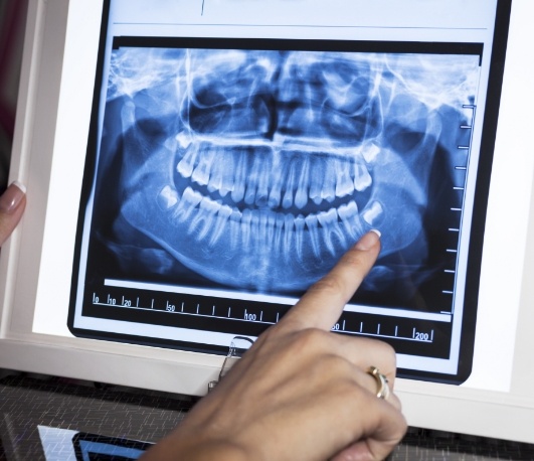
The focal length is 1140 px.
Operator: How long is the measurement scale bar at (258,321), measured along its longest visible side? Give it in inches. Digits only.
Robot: 8.1
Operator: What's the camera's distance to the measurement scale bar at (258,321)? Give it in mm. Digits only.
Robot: 687
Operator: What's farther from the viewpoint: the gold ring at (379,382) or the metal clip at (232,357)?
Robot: metal clip
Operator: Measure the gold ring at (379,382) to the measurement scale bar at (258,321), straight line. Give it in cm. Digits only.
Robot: 13.6
